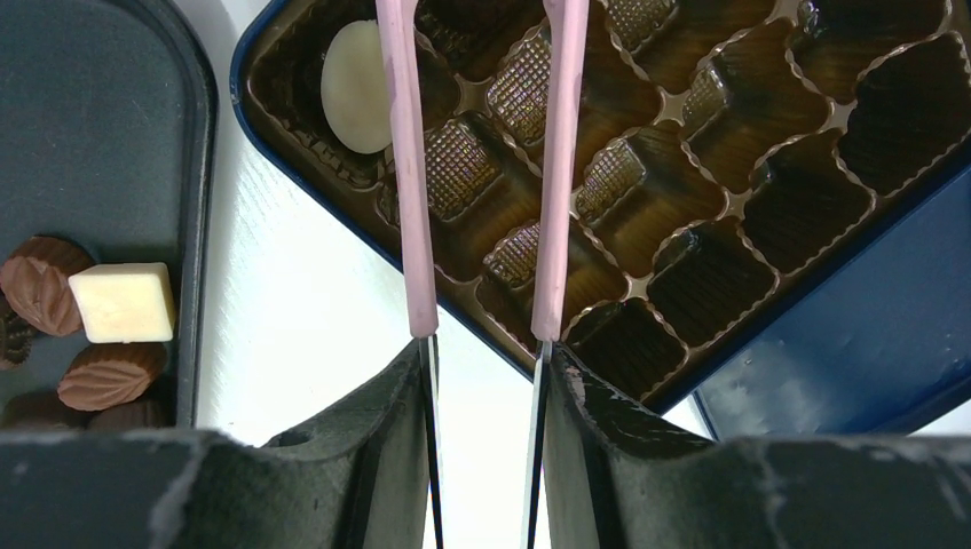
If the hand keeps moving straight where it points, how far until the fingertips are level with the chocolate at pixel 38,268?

around 27 mm

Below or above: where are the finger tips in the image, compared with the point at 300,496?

above

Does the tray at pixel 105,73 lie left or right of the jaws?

left

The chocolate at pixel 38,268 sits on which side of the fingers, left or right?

left

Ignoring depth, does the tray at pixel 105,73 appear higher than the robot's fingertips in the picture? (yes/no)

yes

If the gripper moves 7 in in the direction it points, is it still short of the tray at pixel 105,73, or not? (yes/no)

no

